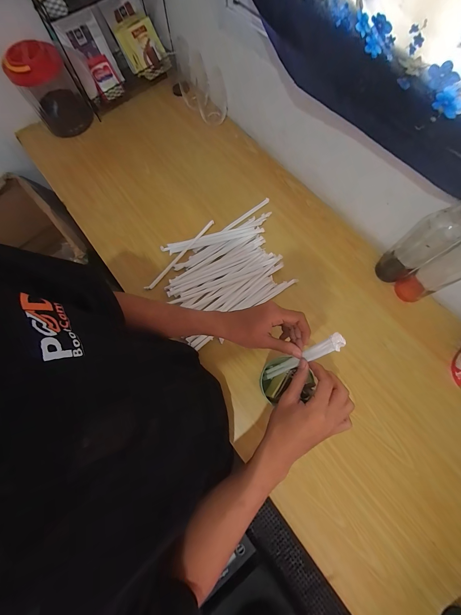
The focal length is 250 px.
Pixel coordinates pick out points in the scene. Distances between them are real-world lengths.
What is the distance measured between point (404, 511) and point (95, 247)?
862 millimetres

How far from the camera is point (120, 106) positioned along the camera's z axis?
793 millimetres

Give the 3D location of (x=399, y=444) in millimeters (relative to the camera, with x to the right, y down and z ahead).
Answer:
(335, 269, 497)

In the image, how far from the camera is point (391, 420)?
1.681 ft

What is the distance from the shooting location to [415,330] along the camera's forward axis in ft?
1.79

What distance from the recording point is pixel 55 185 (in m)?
0.72

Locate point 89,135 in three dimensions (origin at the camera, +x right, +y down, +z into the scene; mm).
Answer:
(-446, -548, 780)

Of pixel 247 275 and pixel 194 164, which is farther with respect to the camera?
pixel 194 164

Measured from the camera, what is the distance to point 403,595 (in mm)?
427

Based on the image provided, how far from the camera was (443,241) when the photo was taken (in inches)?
17.08

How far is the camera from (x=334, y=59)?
417 mm

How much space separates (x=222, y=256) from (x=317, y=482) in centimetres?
50.8

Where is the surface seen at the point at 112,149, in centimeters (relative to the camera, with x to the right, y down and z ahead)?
(-36.5, -49.4, 76.4)

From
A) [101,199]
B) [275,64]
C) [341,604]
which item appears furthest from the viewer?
[101,199]

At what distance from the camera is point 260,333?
0.39 meters

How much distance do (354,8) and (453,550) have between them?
0.90m

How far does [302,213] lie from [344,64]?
11.32 inches

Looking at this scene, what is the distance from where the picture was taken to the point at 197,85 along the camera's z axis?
0.74 m

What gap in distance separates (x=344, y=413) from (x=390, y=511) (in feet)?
0.93

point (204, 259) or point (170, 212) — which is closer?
point (204, 259)

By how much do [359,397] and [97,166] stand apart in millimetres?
919

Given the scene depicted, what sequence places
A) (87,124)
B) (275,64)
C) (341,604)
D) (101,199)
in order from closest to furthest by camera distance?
(341,604)
(275,64)
(101,199)
(87,124)

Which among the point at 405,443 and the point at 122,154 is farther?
the point at 122,154
